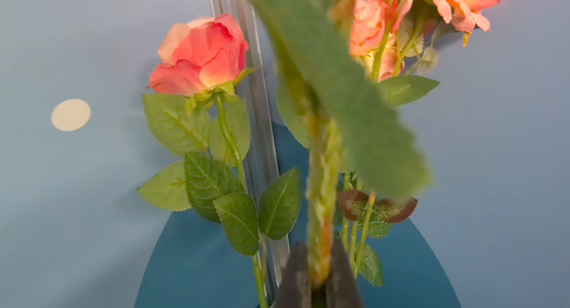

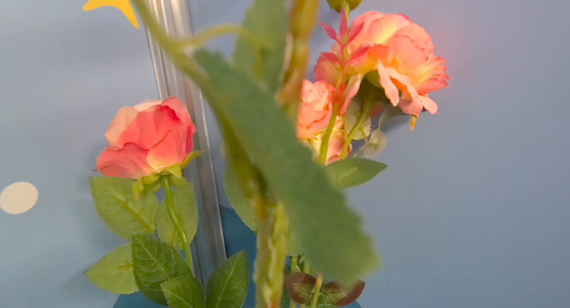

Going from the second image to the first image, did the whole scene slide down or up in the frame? up
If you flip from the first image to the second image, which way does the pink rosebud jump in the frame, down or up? down
